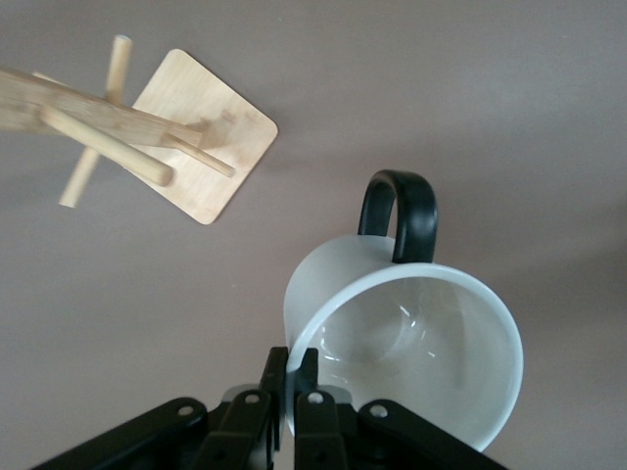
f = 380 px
Measured from the camera, is the wooden rack at pixel x=148, y=128 farther than the spot at x=13, y=207? Yes or no? -> no
camera to the spot at x=194, y=24 distance pls
I need it in centimeters. -> 46.0
Which one is closer to the lens, the spot at x=369, y=317 or the spot at x=600, y=296, in this image? -> spot at x=369, y=317
